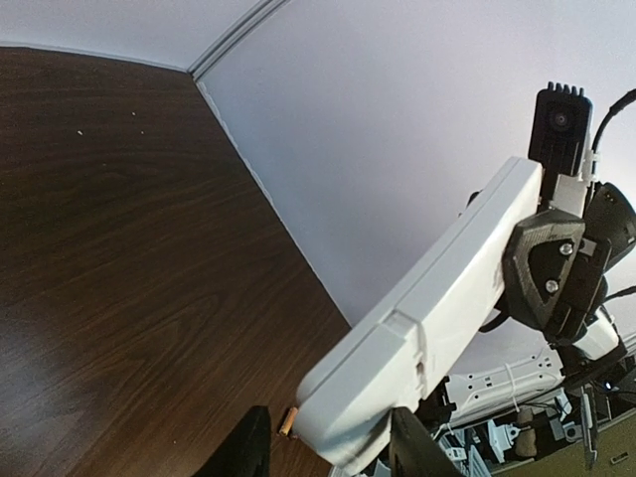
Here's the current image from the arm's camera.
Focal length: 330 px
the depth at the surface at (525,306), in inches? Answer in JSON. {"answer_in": 5.5}
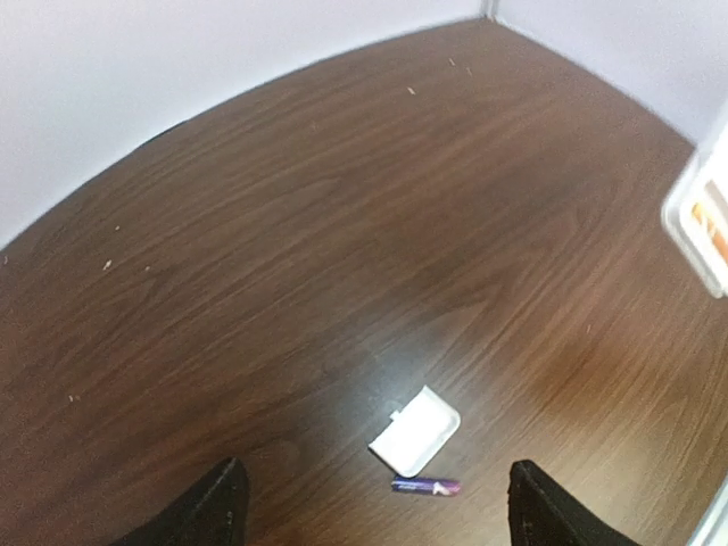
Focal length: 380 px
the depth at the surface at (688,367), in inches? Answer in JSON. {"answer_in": 9.3}
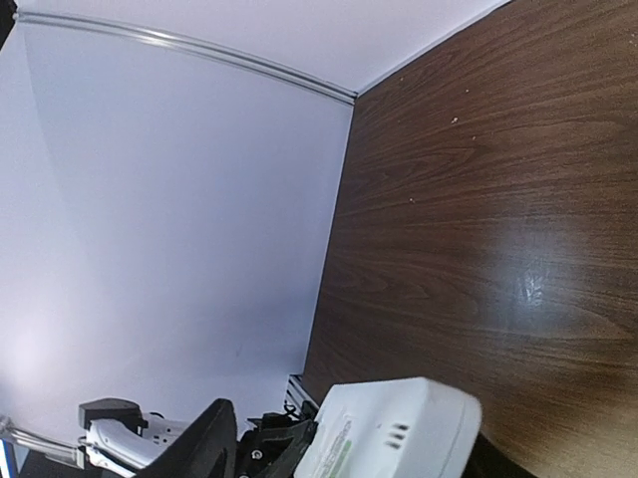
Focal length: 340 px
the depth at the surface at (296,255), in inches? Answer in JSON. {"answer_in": 31.3}
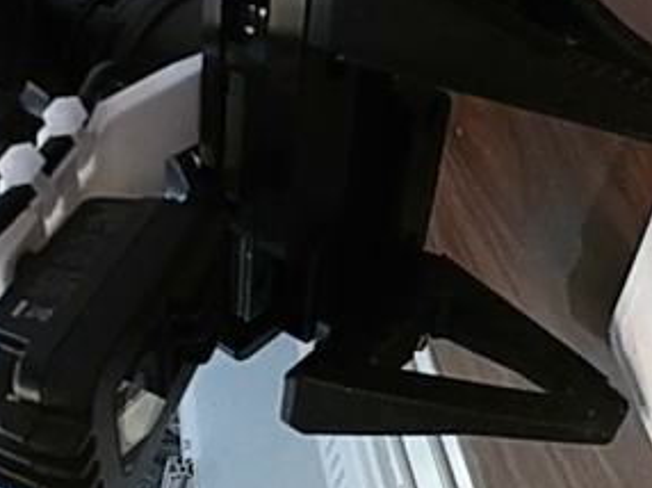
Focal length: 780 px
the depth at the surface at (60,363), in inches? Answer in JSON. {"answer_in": 3.9}
